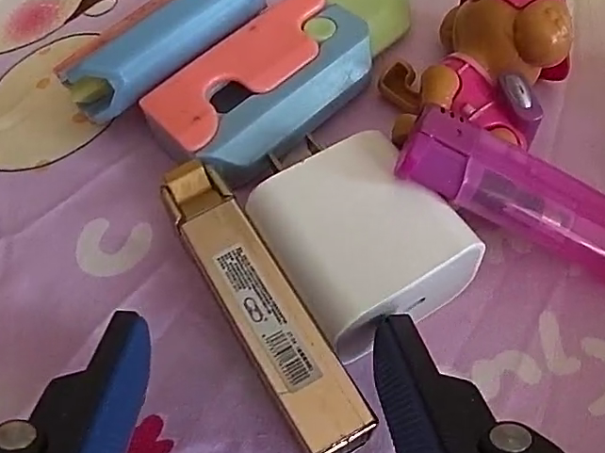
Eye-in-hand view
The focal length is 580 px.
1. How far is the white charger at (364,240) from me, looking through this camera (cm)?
12.5
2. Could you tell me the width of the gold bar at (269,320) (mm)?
15
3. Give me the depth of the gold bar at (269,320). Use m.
0.122
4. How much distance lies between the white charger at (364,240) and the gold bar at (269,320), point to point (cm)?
2.7
